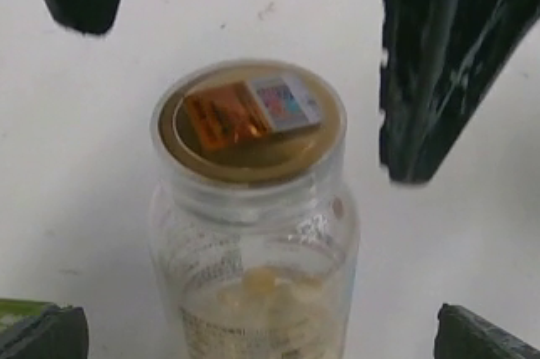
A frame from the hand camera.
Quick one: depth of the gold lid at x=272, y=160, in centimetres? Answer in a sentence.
Relative to the camera, the gold lid at x=272, y=160 sits at a depth of 12.5 centimetres.
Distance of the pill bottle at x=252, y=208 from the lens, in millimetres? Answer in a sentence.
From the viewpoint of this photo, the pill bottle at x=252, y=208 is 126 millimetres away.
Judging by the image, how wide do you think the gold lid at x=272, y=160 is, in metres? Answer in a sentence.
In reality, the gold lid at x=272, y=160 is 0.037 metres wide.
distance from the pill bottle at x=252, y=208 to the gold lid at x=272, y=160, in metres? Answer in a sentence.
The distance separating the pill bottle at x=252, y=208 and the gold lid at x=272, y=160 is roughly 0.010 metres.
